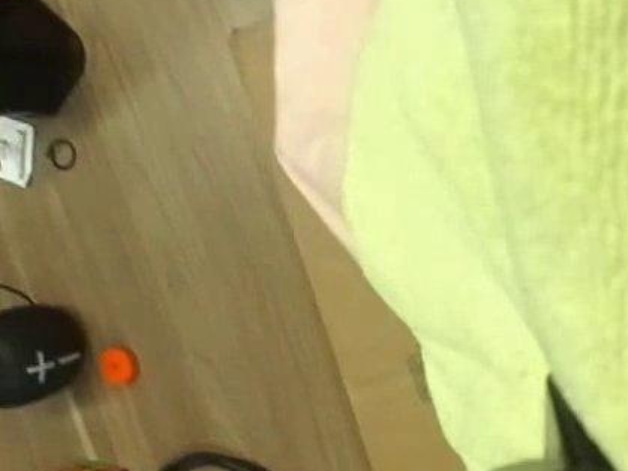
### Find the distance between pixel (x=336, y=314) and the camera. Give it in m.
0.673 m.

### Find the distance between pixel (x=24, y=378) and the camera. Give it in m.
1.082 m.

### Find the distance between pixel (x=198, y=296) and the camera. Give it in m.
1.069 m.

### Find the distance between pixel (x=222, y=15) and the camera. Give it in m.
1.006 m.

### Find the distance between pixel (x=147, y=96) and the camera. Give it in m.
1.066 m.

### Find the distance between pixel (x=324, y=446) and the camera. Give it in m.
1.015 m.

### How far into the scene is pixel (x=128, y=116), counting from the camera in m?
Estimated at 1.080 m.

